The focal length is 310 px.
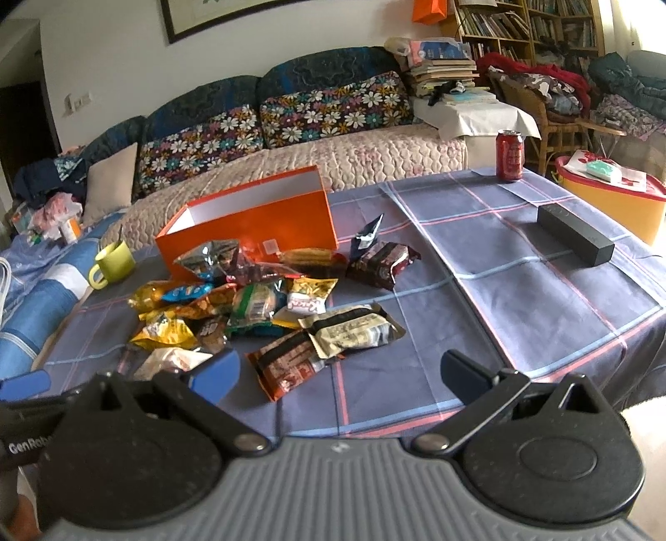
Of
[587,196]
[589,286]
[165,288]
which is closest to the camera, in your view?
[589,286]

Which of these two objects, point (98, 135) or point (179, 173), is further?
point (98, 135)

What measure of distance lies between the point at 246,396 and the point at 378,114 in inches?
56.87

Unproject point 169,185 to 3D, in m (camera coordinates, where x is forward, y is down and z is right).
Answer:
(1.341, -0.459, -0.880)

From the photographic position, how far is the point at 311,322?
12.88 inches

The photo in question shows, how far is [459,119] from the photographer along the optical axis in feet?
3.262

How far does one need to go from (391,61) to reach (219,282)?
64.43 inches

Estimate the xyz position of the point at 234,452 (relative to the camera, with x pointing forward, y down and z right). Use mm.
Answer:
(53, 36, -22)

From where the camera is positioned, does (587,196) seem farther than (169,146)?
No

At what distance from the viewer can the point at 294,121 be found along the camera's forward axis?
4.568 ft

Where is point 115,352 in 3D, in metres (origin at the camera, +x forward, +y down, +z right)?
(0.375, 0.119, -0.356)

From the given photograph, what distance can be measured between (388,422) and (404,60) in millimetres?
1790

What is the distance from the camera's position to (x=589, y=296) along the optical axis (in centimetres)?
29.5

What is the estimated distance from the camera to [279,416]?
265 mm

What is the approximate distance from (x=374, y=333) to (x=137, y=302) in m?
0.356

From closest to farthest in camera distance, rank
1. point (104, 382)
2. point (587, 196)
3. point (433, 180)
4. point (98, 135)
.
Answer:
1. point (104, 382)
2. point (433, 180)
3. point (587, 196)
4. point (98, 135)

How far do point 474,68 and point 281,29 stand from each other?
116.9 cm

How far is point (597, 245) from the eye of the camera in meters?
0.323

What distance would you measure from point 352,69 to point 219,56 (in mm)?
857

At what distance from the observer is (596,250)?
0.322m

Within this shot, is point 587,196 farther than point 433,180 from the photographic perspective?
Yes

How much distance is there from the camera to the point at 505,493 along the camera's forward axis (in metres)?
0.038

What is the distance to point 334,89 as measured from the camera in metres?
1.423
